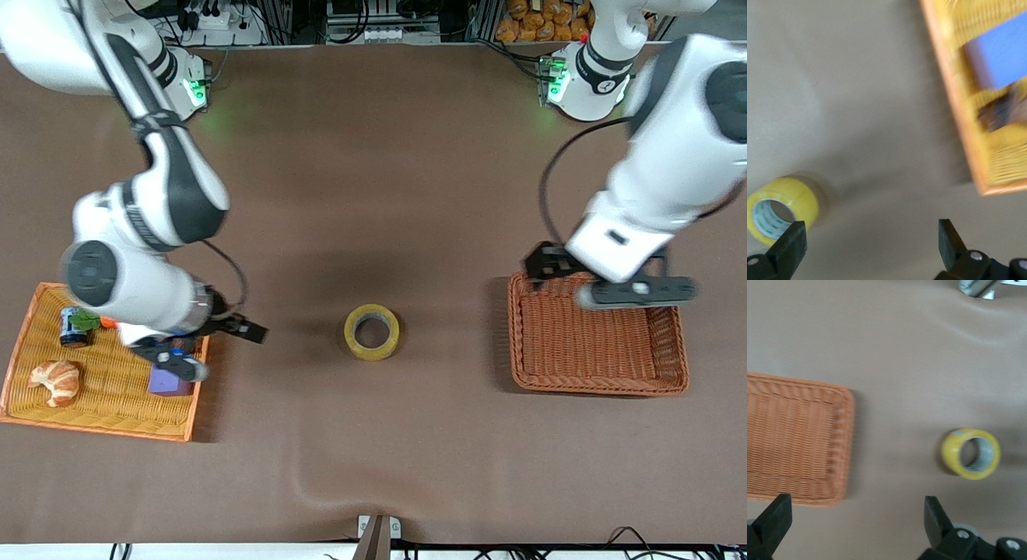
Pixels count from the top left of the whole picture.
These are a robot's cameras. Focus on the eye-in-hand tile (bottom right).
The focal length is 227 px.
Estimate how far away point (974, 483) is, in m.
0.541
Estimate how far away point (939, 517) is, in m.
0.122
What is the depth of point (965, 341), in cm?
51.7
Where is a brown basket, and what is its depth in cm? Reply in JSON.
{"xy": [765, 431], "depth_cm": 49.0}
